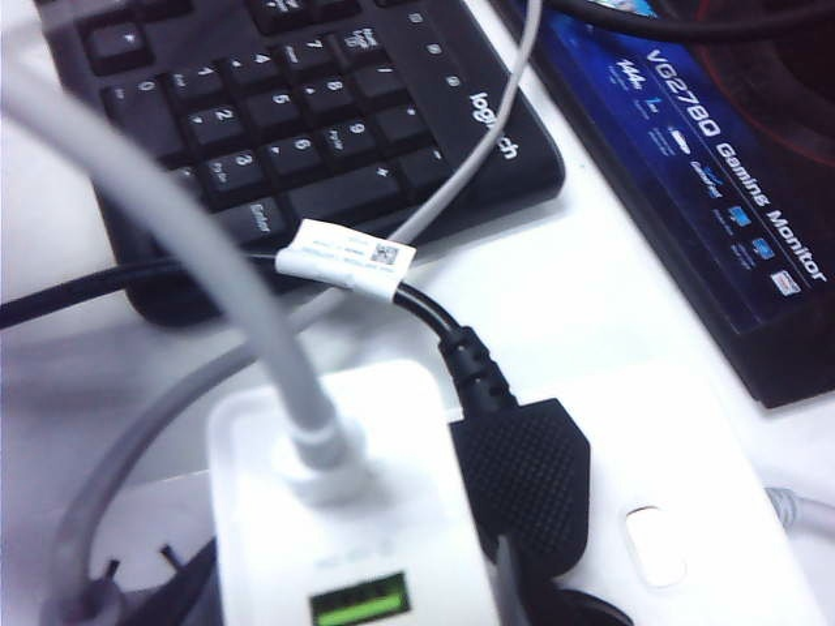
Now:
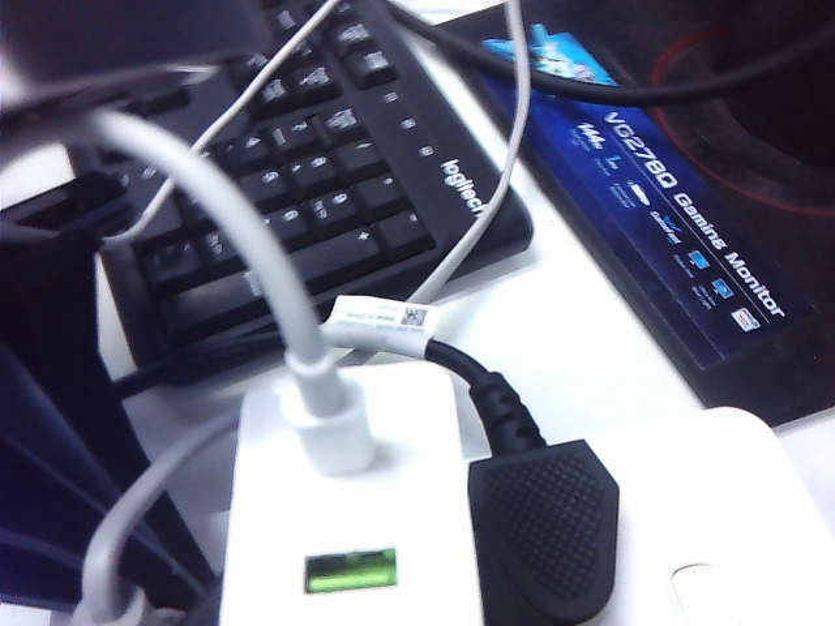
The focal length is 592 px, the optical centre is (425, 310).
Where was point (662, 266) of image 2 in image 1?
[700, 221]
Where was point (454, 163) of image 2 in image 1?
[482, 97]
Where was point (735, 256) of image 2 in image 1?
[777, 214]
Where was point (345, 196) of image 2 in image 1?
[362, 126]
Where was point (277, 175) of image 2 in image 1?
[287, 98]
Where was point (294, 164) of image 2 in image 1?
[306, 87]
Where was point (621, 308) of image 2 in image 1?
[653, 264]
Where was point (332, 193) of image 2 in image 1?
[348, 122]
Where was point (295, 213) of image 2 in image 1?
[307, 142]
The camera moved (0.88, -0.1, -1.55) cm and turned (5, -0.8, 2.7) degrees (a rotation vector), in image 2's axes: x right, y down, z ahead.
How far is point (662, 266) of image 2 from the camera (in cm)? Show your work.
In image 1: (700, 221)
Lens distortion: small
With the camera's turn undone = (700, 221) rotated by (-5, 0.8, -2.7) degrees = (704, 260)
Disparity in x = 704 - 662 = 42 px
Pixels from centre = 704 - 425 = 279 px
Depth = (focal length * move right - pixels from centre * move ahead) / disparity = (592 * 0.88 - 279 * (-1.55)) / 42 = (520.96 - (-432.45)) / 42 = 953.41 / 42 = 22.7 cm
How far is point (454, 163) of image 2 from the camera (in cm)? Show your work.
In image 1: (482, 97)
Lens distortion: small
With the camera's turn undone = (482, 97) rotated by (-5, 0.8, -2.7) degrees = (480, 151)
Disparity in x = 480 - 454 = 26 px
Pixels from centre = 480 - 425 = 55 px
Depth = (focal length * move right - pixels from centre * move ahead) / disparity = (592 * 0.88 - 55 * (-1.55)) / 26 = (520.96 - (-85.25)) / 26 = 606.21 / 26 = 23.3 cm
